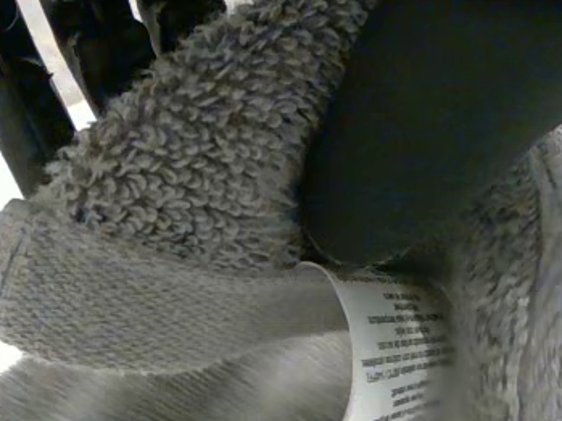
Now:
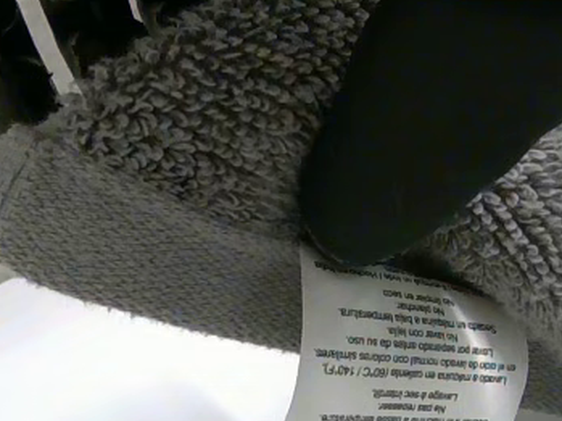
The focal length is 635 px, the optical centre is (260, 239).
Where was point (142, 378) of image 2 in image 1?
out of view
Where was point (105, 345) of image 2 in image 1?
out of view
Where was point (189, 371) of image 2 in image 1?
out of view
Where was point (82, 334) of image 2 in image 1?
out of view
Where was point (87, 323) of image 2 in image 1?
out of view
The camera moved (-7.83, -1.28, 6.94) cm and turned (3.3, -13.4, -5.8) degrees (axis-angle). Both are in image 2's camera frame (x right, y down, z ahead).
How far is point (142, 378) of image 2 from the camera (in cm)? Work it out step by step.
Match in image 1: out of view, so can't triangulate
Estimated depth ≈ 39.2 cm
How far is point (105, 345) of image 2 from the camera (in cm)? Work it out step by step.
Match in image 1: out of view, so can't triangulate
Estimated depth ≈ 43.7 cm
